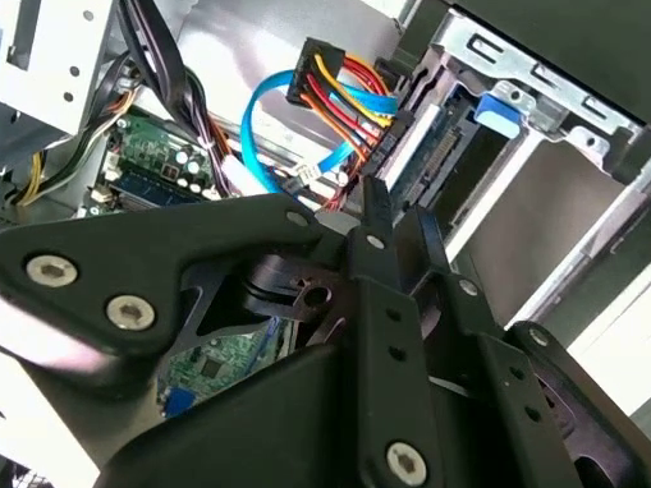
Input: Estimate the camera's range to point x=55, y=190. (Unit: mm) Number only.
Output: 377
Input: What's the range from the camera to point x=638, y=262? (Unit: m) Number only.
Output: 0.191
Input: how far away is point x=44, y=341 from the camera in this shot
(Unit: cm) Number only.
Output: 6.6
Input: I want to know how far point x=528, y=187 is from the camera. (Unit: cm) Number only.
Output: 29.8
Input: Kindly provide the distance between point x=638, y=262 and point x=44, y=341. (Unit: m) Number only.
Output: 0.202
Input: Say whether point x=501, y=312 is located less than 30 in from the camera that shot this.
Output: yes
